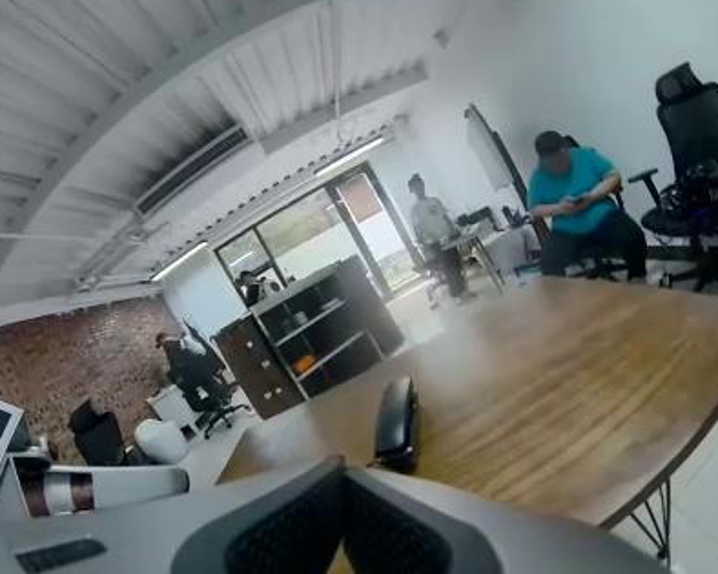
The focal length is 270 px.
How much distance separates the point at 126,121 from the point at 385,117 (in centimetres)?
348.1

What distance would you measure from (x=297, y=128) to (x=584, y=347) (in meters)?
3.367

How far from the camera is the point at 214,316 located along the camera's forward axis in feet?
12.972

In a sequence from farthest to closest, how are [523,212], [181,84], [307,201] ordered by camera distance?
[307,201], [523,212], [181,84]

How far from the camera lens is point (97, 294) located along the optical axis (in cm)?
280.7

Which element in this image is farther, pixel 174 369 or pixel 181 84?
pixel 174 369

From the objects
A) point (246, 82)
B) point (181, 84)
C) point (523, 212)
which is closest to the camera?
point (181, 84)

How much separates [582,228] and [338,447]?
1857 millimetres

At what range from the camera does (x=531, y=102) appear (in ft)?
6.249

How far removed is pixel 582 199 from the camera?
1365 millimetres

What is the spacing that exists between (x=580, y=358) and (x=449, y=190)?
13.532ft

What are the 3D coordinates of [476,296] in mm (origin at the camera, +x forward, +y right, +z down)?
(2774, 1231, 79)

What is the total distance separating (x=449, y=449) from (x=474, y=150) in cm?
293.4

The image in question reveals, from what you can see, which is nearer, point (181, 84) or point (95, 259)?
point (181, 84)

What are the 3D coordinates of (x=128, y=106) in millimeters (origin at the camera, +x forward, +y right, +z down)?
(1251, -1400, -1183)

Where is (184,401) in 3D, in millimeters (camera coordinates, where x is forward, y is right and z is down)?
(2894, -2209, 1419)

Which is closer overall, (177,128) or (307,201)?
(177,128)

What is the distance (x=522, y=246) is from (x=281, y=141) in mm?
2941

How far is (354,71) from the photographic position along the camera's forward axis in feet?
8.324

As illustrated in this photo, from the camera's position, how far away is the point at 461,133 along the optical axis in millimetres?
3020

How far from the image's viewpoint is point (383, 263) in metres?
4.464

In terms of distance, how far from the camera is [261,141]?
9.491ft

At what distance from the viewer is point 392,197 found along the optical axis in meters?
4.376
